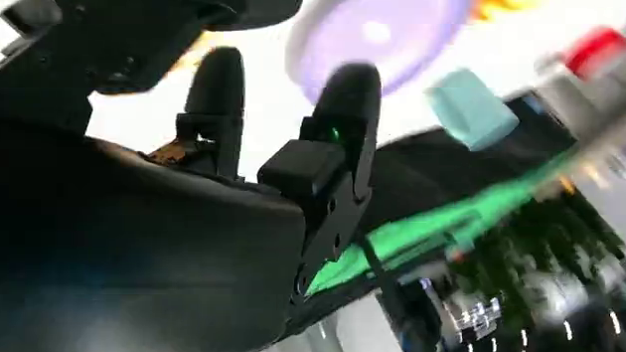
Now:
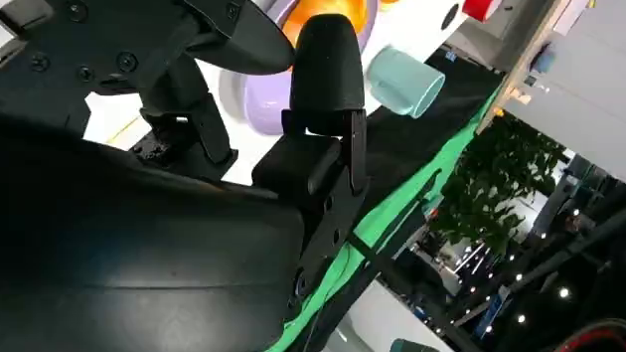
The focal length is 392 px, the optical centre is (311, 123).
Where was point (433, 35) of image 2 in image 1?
[519, 73]
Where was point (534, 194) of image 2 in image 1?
[569, 276]
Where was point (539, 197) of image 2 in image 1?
[572, 281]
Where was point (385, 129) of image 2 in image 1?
[436, 151]
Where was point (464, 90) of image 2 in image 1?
[532, 144]
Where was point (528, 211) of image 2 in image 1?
[555, 291]
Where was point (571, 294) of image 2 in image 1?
out of view
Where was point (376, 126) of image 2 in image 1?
[428, 146]
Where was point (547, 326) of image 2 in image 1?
out of view
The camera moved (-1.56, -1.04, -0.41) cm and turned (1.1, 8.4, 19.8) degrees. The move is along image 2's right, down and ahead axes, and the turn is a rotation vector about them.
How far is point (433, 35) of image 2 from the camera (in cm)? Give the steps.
Same point in image 1: (519, 73)
Lens distortion: small
Without the rotation = (519, 73) rotated by (-1.1, -8.4, -19.8) degrees = (425, 29)
Disparity in x = 425 - 433 = -8 px, too small to triangulate
Estimated depth ≈ 73.0 cm
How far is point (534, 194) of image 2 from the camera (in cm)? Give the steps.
Same point in image 1: (569, 276)
Lens distortion: small
Without the rotation = (569, 276) rotated by (-1.1, -8.4, -19.8) degrees = (529, 191)
Disparity in x = 529 - 534 = -5 px, too small to triangulate
Estimated depth ≈ 366.6 cm
